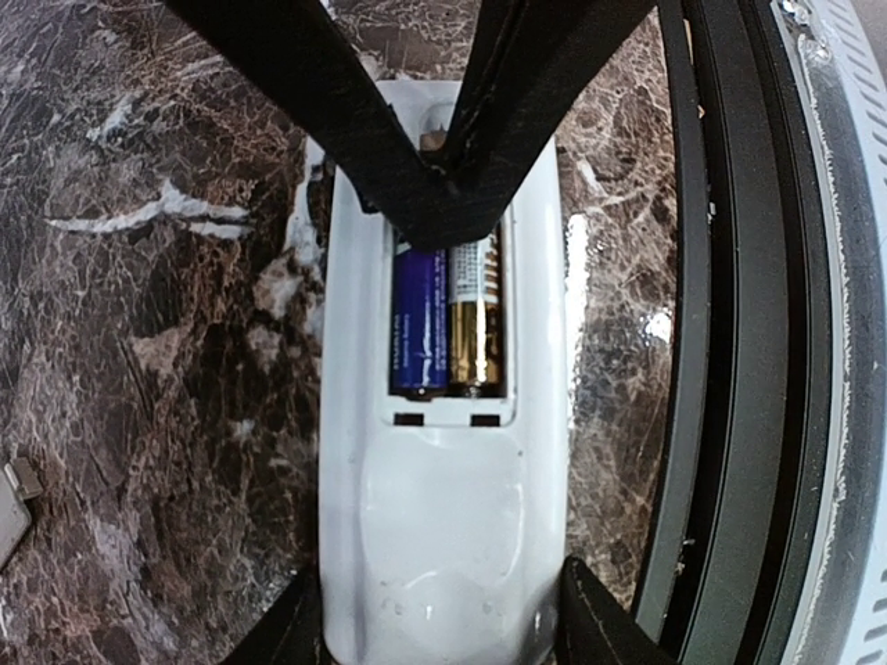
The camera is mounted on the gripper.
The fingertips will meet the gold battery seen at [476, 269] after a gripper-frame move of 6 mm to the right, 62 mm up and 24 mm forward.
